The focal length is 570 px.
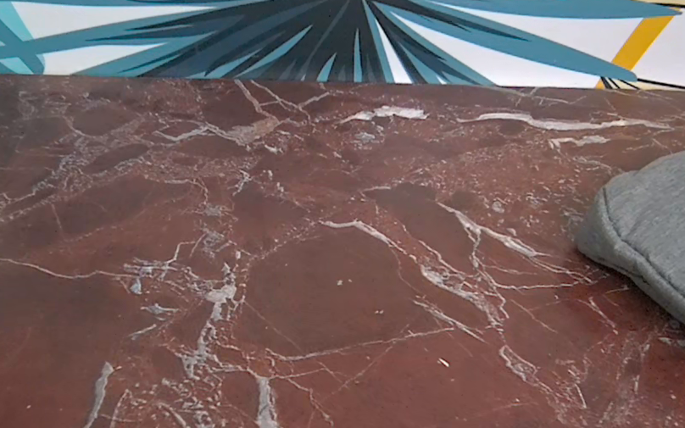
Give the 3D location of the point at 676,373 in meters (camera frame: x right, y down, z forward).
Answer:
(0.136, 0.063, 0.247)

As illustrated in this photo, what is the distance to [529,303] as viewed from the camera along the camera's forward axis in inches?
10.56

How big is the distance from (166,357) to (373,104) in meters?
0.224

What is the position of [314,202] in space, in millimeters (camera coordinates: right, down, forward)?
(-17, -4, 311)

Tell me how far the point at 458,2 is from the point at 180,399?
32.6 centimetres

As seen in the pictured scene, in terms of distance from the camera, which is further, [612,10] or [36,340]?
[612,10]

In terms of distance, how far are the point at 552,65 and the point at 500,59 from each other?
0.039 meters

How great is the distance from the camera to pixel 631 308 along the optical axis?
0.895ft

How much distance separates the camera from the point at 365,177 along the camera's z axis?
1.088 ft

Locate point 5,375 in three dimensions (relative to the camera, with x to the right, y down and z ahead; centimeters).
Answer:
(-13.8, 6.2, 21.3)

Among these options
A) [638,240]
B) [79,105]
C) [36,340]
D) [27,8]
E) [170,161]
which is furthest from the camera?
[27,8]

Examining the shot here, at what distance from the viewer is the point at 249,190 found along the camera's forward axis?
1.033 feet

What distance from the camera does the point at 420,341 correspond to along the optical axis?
24.6 centimetres

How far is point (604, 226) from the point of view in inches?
10.76

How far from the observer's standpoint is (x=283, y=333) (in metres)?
0.242

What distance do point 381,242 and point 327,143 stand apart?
0.286 feet

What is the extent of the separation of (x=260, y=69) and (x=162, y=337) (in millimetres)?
255

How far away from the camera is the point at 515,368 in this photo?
24.1 cm

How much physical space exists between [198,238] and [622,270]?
19.9cm

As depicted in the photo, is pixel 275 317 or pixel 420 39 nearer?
pixel 275 317

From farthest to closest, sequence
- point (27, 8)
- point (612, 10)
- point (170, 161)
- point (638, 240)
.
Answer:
point (612, 10) → point (27, 8) → point (170, 161) → point (638, 240)

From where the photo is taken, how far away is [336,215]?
0.304m

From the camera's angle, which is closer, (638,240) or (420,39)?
(638,240)
